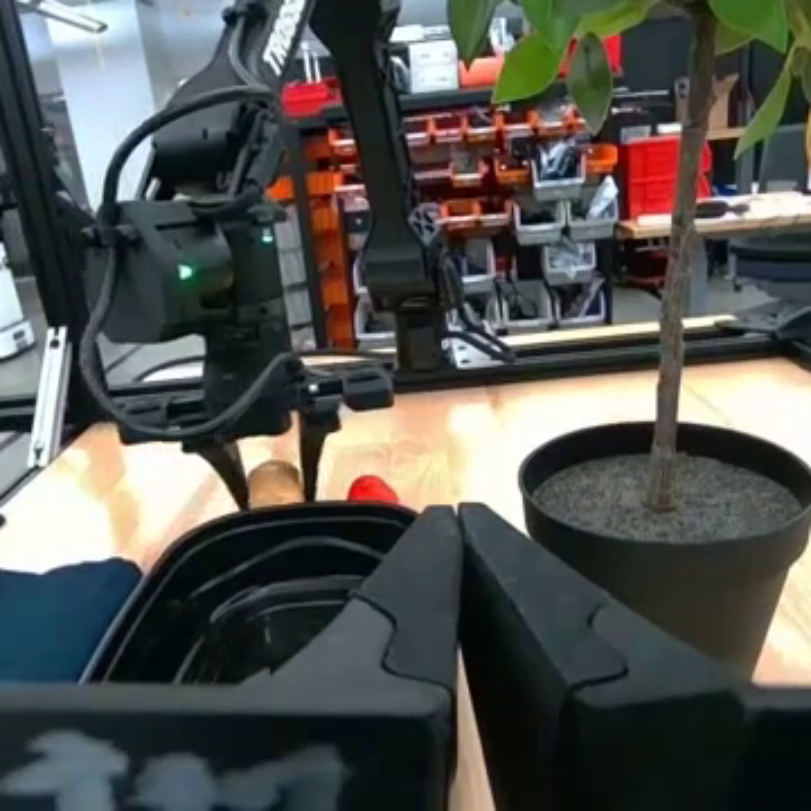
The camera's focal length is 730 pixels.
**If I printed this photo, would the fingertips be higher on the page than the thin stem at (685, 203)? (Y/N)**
N

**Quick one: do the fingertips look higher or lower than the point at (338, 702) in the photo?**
higher

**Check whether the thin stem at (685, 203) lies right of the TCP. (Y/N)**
Y

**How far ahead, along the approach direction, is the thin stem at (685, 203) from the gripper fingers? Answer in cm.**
18.8

